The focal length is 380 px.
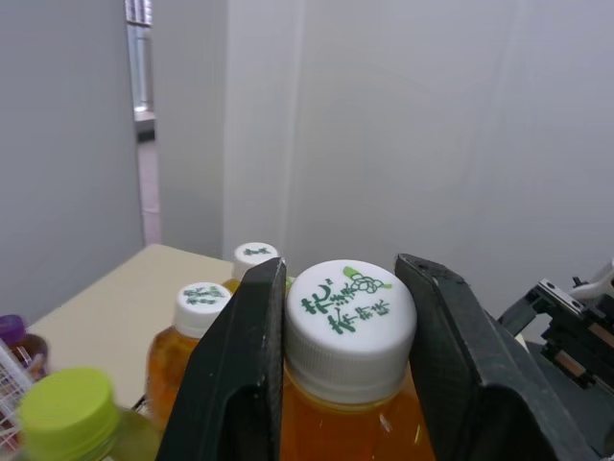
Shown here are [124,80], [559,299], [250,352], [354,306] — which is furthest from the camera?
[124,80]

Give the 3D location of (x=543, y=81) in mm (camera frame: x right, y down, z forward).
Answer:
(536, -341, 839)

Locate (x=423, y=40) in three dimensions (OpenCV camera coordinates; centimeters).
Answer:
(26.6, -44.0, 85.6)

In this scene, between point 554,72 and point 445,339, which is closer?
point 445,339

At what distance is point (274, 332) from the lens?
7.1cm

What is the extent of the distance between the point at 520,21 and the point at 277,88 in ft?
1.858

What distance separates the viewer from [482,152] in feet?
3.039

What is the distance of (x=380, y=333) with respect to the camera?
0.076 meters

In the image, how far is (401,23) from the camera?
0.852 m

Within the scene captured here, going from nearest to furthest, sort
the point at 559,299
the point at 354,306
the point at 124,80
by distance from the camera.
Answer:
the point at 354,306 < the point at 559,299 < the point at 124,80

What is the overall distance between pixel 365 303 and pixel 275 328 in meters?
0.022

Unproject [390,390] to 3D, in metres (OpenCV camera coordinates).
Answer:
(0.018, 0.034, 0.079)

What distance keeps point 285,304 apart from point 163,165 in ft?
3.016

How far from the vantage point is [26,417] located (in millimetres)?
134

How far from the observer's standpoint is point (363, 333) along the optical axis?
76 mm

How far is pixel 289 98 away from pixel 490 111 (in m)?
0.504

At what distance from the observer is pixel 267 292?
76mm

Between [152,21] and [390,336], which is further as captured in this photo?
[152,21]

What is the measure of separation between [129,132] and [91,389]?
78.9 cm

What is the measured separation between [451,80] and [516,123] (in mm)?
187

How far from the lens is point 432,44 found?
85.5 centimetres

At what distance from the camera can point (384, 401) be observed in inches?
3.14

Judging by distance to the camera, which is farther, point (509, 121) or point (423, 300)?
point (509, 121)
